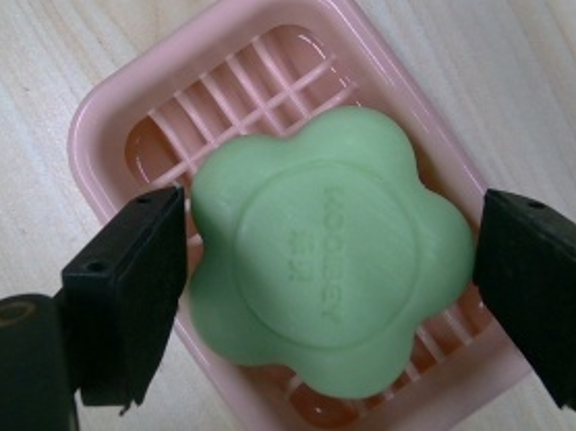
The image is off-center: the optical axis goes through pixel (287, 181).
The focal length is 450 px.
Q: What are the coordinates, in millimetres, of the green soap in a camera-centered frame with axes x right, y down, z forward?
A: [11, 16, 93]
